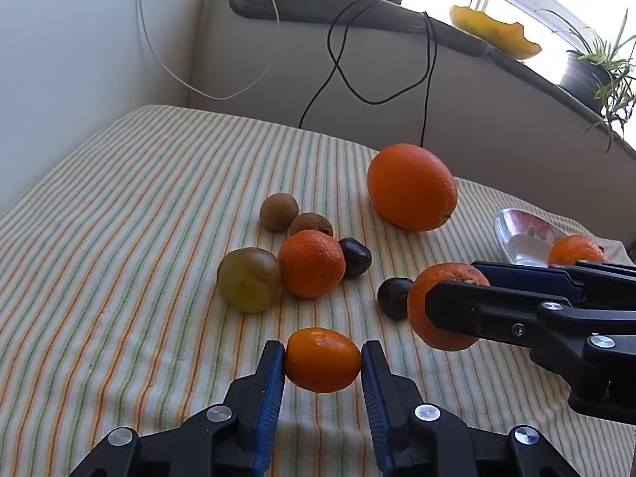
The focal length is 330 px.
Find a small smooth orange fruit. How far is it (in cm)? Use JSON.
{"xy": [322, 360], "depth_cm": 10.6}
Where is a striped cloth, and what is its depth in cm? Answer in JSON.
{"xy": [85, 319], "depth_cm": 13.0}
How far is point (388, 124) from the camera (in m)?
0.516
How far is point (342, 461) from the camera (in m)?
0.117
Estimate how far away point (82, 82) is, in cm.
21.0
